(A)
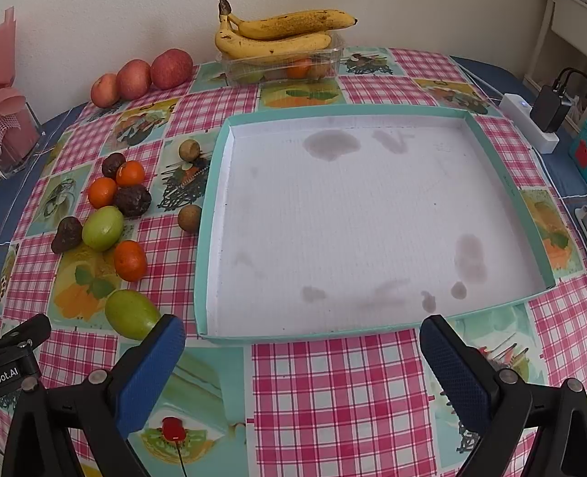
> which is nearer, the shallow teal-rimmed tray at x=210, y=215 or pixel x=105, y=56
the shallow teal-rimmed tray at x=210, y=215
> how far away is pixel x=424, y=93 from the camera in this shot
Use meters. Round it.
0.33 m
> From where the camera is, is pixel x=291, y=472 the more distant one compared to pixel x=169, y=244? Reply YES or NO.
NO
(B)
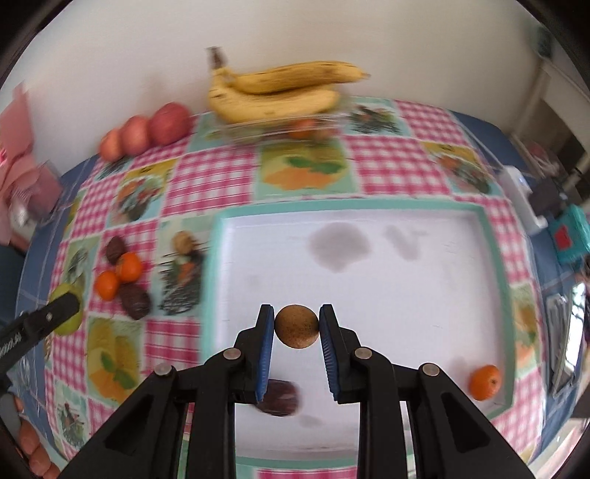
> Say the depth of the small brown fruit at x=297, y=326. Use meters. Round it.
0.11 m
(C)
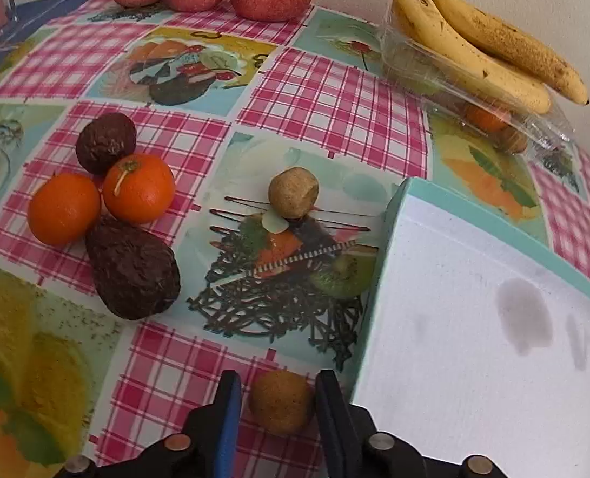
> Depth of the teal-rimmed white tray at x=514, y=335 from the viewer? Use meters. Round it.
0.16 m
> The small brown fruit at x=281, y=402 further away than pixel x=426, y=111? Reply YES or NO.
NO
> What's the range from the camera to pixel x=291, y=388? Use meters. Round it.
0.11 m
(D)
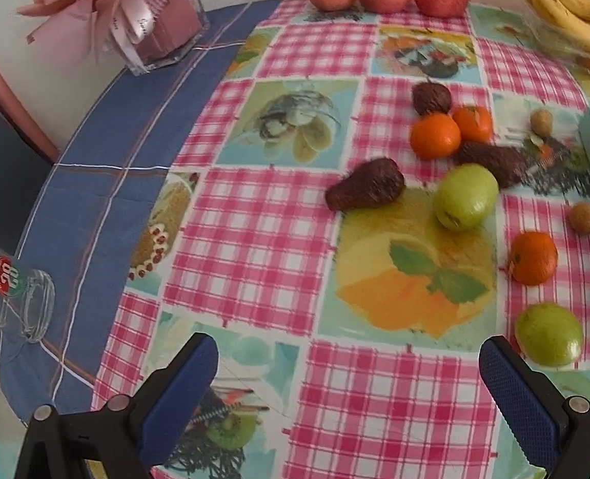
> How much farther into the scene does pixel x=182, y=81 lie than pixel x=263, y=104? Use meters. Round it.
0.07 m
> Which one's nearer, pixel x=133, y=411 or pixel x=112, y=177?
pixel x=133, y=411
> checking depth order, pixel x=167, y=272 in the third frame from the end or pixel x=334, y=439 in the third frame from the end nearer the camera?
pixel x=334, y=439 in the third frame from the end
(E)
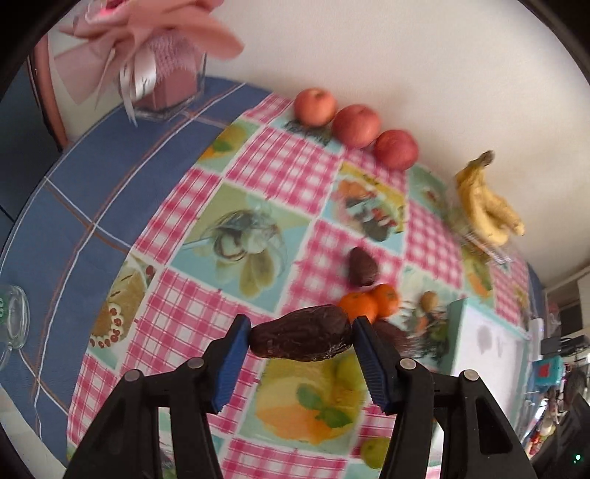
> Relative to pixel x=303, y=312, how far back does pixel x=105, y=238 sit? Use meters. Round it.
0.07 m
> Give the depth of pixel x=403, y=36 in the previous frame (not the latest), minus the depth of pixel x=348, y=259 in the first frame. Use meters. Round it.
0.08 m
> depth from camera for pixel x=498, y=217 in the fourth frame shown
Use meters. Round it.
0.19 m
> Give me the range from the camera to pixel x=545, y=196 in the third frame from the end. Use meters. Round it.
0.23 m
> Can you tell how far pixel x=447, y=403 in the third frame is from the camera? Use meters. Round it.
0.14 m
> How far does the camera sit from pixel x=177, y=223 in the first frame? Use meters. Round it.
0.26 m
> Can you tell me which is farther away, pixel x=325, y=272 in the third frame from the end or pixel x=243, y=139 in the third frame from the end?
pixel x=243, y=139 in the third frame from the end
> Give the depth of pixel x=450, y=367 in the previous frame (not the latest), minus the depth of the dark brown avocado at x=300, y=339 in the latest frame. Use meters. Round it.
0.06 m
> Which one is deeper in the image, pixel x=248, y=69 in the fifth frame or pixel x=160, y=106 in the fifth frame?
pixel x=248, y=69 in the fifth frame
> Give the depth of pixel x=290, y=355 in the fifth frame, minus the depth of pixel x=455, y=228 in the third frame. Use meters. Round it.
-0.07 m
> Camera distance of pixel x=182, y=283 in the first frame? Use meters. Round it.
0.22 m
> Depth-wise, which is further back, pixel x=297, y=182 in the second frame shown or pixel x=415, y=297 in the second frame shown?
pixel x=297, y=182 in the second frame shown
